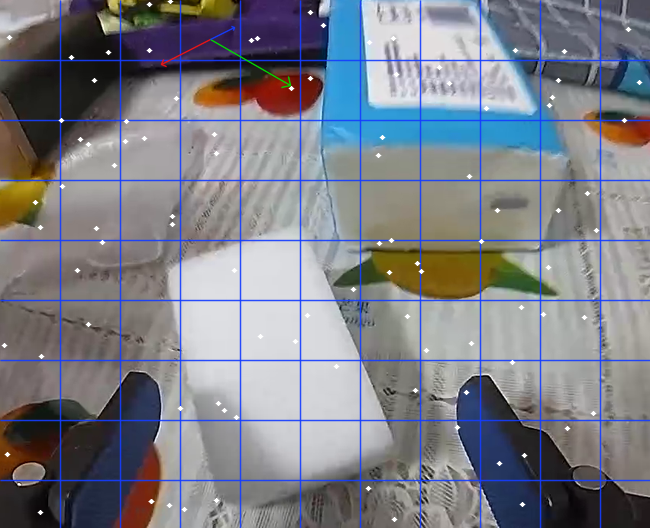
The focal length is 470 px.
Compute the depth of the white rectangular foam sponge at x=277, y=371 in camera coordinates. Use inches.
5.0 in
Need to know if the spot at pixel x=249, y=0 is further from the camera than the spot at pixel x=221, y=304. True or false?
True
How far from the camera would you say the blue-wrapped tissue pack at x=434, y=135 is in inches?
5.9 in
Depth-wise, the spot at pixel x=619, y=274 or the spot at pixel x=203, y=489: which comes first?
The spot at pixel x=203, y=489
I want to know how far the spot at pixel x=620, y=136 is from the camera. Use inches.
9.2 in
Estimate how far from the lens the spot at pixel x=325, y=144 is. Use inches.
6.1 in
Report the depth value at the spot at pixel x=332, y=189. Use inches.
6.6 in
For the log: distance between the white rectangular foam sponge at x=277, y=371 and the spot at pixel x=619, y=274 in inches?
5.9 in
